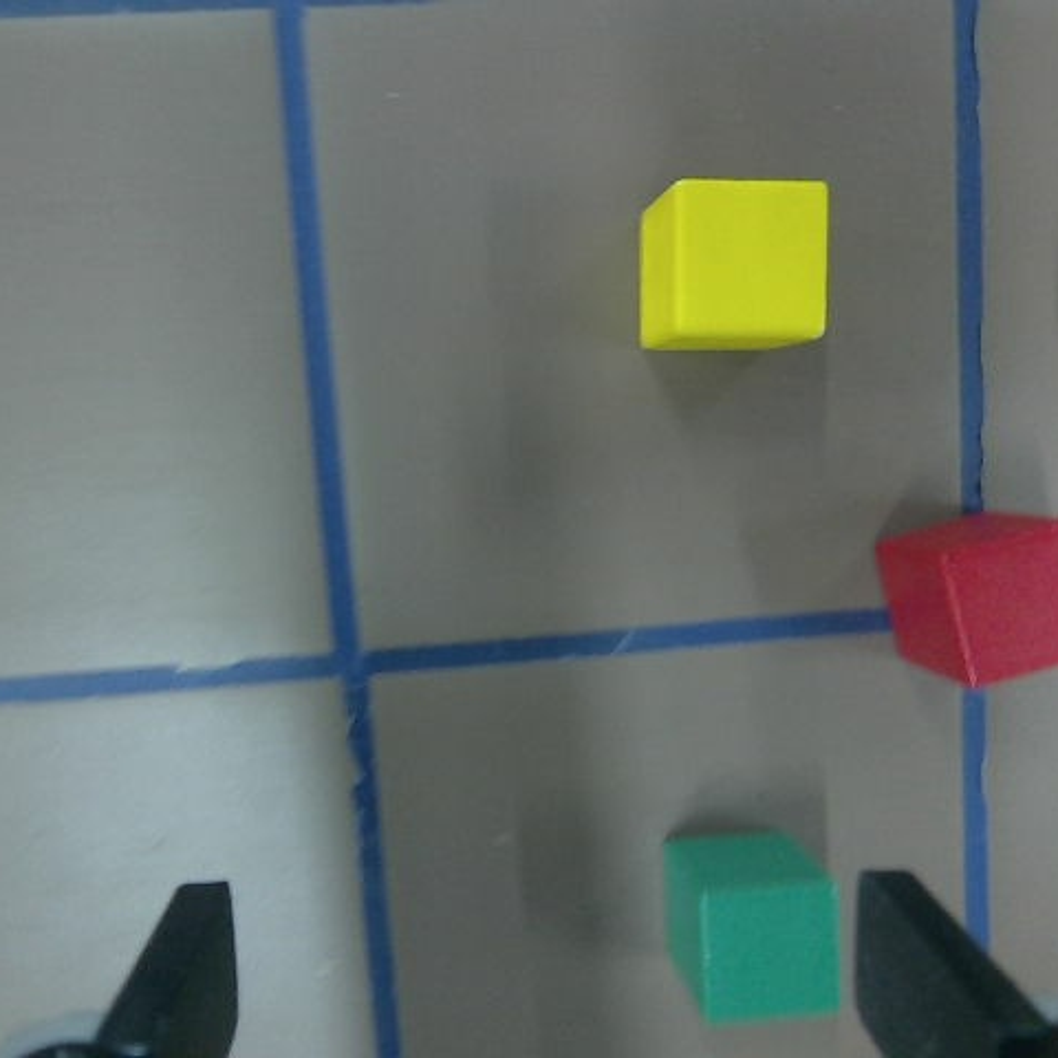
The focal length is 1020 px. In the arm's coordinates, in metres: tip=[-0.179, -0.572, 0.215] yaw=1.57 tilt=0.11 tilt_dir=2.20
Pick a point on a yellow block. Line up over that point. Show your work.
Yellow block: pixel (732, 247)
Going straight down, the gripper lands at: (446, 657)
Offset right in the image ≈ 0.091 m
Offset up in the image ≈ 0.138 m
Image right, in the arm's axes = (cos(yaw), sin(yaw)) = (cos(1.57), sin(1.57)) = (0.001, 1.000)
Image up, in the arm's axes = (-sin(yaw), cos(yaw)) = (-1.000, 0.001)
Move = offset right × image right + offset up × image up = 0.091 × (0.001, 1.000) + 0.138 × (-1.000, 0.001) = (-0.138, 0.091) m
Goal = tip + move = (-0.179, -0.572) + (-0.138, 0.091) = (-0.317, -0.481) m
Length of the move = √((-0.138)² + 0.091²) = 0.165 m
Lined up before the move (within 0.02 m)? 0.165 ≥ 0.02, so no
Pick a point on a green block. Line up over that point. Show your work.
Green block: pixel (752, 904)
Going straight down, the gripper lands at: (446, 657)
Offset right in the image ≈ 0.100 m
Offset up in the image ≈ -0.081 m
Image right, in the arm's axes = (cos(yaw), sin(yaw)) = (cos(1.57), sin(1.57)) = (0.001, 1.000)
Image up, in the arm's axes = (-sin(yaw), cos(yaw)) = (-1.000, 0.001)
Move = offset right × image right + offset up × image up = 0.100 × (0.001, 1.000) + (-0.081) × (-1.000, 0.001) = (0.081, 0.100) m
Goal = tip + move = (-0.179, -0.572) + (0.081, 0.100) = (-0.098, -0.472) m
Length of the move = √(0.081² + 0.100²) = 0.129 m
Lined up before the move (within 0.02 m)? 0.129 ≥ 0.02, so no
